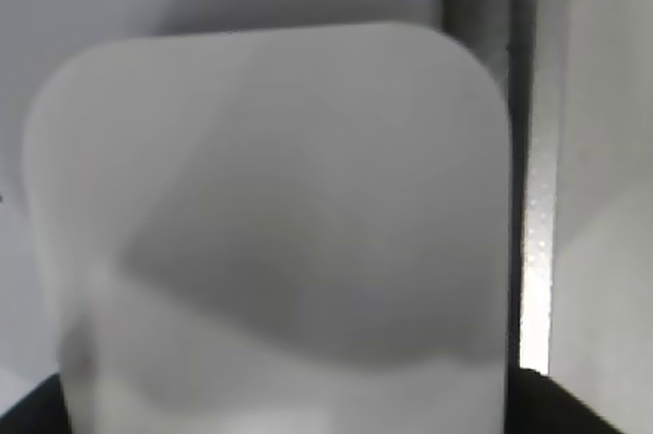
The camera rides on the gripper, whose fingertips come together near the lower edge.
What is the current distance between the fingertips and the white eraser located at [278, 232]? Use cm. 4.2 cm.
